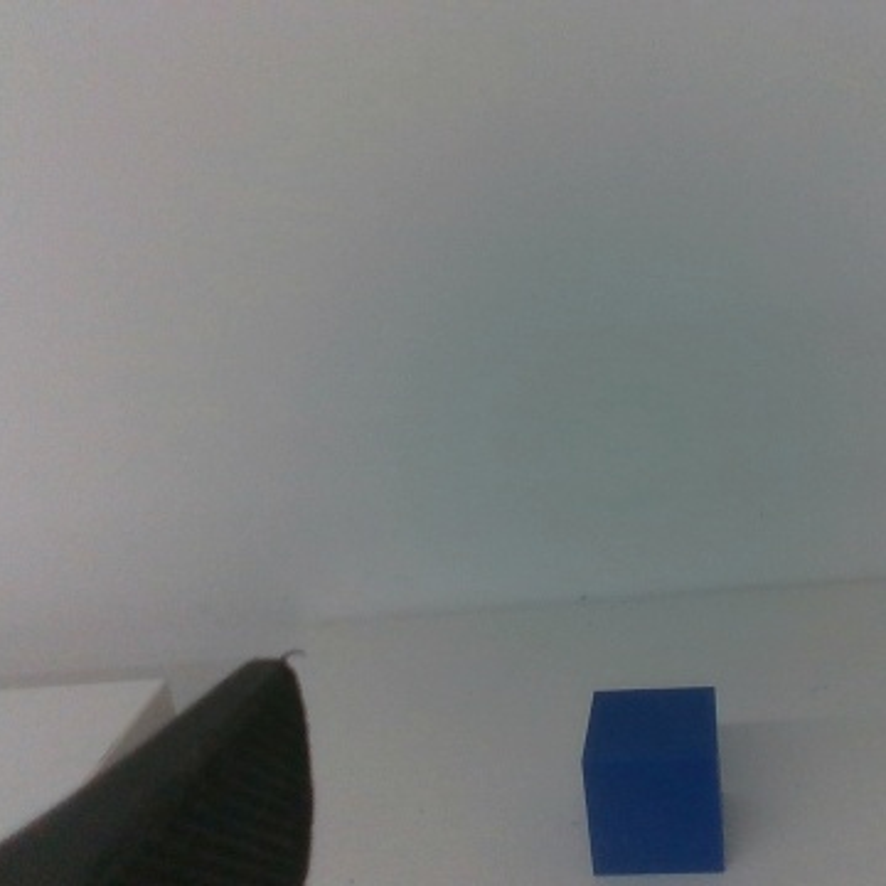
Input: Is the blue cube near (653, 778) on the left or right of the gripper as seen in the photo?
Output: right
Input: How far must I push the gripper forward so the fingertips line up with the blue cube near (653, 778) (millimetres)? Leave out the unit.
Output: 241
